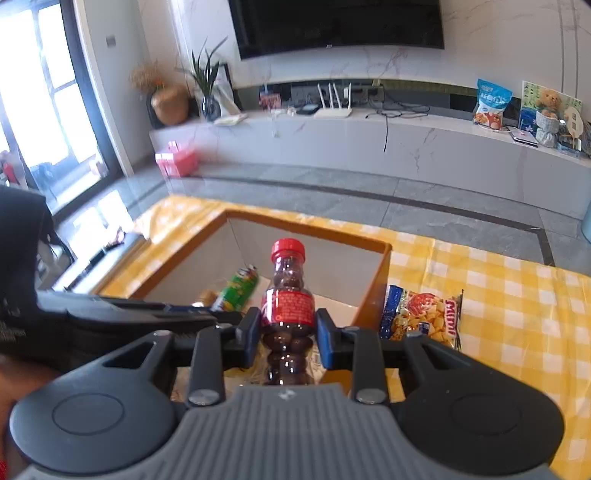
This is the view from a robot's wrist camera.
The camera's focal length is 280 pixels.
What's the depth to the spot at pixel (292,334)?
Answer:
4.6 in
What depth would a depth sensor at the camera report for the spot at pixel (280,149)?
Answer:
62.3 in
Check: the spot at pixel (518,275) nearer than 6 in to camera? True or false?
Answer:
false
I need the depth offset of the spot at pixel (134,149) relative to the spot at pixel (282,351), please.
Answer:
79.0 in
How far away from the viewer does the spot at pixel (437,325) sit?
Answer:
10.4 in
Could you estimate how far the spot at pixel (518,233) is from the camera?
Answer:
35.7 in
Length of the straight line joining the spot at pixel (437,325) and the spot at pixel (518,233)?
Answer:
39.8 in
